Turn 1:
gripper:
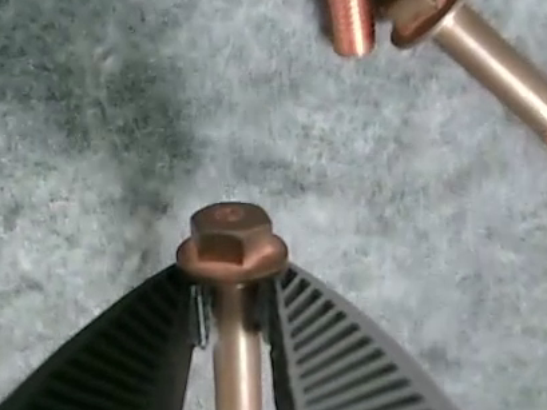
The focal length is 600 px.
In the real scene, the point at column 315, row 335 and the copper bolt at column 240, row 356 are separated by 2.3 centimeters, point to point.
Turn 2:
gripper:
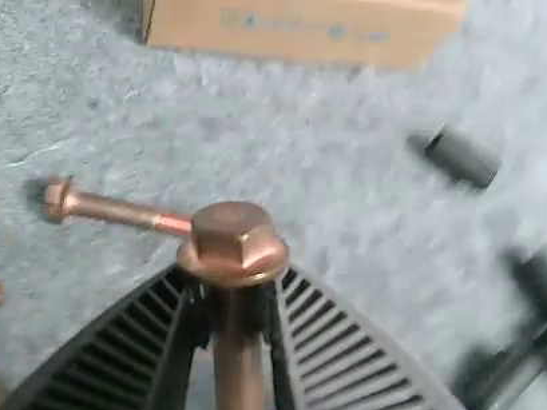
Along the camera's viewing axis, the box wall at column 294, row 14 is 28.1 centimeters out.
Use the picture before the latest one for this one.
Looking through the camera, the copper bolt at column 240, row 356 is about 11.9 centimeters away.
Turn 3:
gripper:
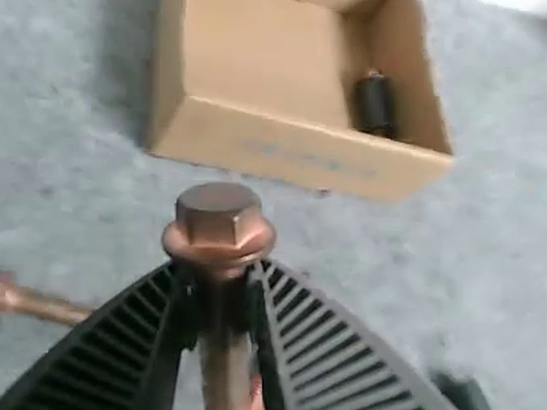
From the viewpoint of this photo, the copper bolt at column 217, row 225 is 11.3 centimeters away.
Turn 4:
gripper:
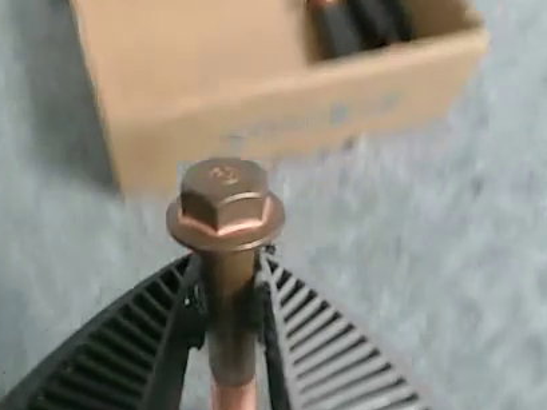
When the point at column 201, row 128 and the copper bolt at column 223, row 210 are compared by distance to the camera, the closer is the copper bolt at column 223, row 210.
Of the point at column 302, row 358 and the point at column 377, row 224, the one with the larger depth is the point at column 377, row 224.
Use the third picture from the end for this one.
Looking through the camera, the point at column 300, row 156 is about 30.0 centimeters away.
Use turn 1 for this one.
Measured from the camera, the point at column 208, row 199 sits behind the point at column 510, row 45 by 2.0 centimeters.
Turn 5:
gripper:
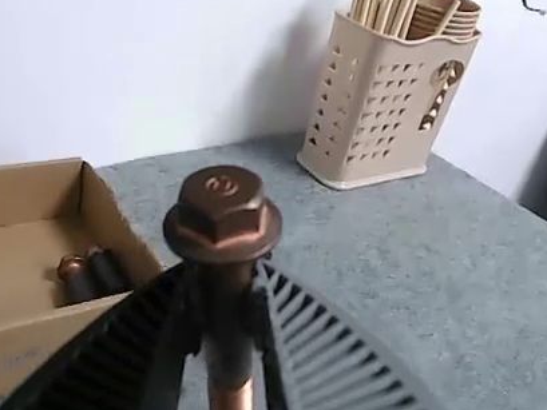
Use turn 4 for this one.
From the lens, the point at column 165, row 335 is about 10.4 centimeters away.
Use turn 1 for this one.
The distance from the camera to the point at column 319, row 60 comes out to 13.4 centimeters.
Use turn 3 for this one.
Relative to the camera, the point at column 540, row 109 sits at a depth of 47.6 centimeters.
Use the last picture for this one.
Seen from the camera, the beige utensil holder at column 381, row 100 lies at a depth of 55.5 centimeters.
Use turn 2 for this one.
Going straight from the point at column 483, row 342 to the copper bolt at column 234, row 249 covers 21.4 centimeters.
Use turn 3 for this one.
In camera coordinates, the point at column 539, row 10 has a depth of 53.3 centimeters.
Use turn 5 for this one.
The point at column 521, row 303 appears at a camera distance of 50.8 centimeters.
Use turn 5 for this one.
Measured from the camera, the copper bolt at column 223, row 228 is 10.7 centimeters away.
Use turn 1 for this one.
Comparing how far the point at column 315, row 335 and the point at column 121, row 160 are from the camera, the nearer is the point at column 315, row 335.
